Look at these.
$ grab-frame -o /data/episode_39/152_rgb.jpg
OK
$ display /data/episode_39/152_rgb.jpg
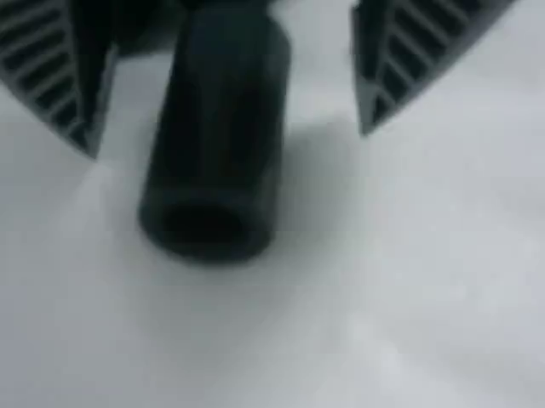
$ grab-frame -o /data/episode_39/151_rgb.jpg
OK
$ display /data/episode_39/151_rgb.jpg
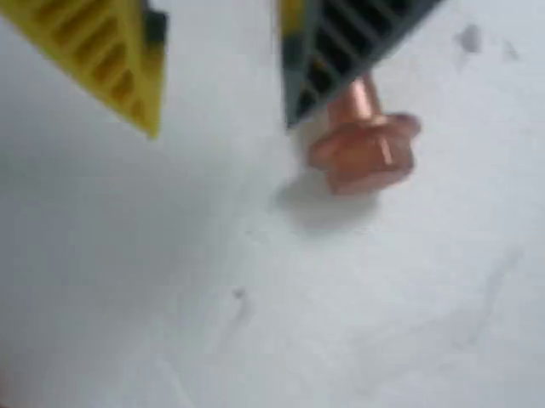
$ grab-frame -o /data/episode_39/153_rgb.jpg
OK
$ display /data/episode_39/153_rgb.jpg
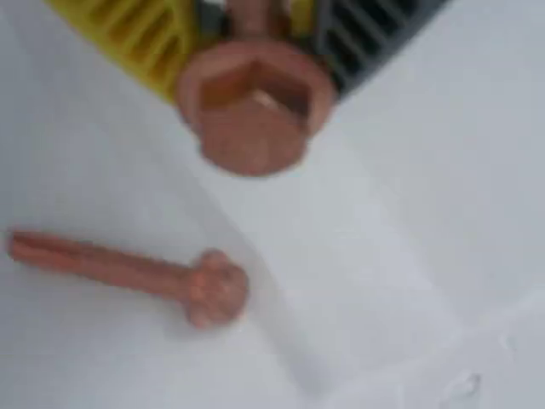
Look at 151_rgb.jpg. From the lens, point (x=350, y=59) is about 88 mm away.
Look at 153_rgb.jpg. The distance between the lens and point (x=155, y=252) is 215 mm.
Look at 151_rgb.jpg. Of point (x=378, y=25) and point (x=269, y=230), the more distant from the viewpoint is point (x=269, y=230).
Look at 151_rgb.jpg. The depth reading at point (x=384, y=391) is 163 mm.
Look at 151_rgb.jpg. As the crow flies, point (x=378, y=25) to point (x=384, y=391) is 147 mm.
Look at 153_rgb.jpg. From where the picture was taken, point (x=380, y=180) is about 231 mm away.
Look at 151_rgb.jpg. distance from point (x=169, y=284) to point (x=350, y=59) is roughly 118 mm
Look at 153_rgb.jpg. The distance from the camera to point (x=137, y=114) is 196 mm.
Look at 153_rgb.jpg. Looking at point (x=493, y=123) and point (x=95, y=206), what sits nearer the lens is point (x=95, y=206).
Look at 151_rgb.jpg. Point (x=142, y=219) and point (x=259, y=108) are 66 mm apart.
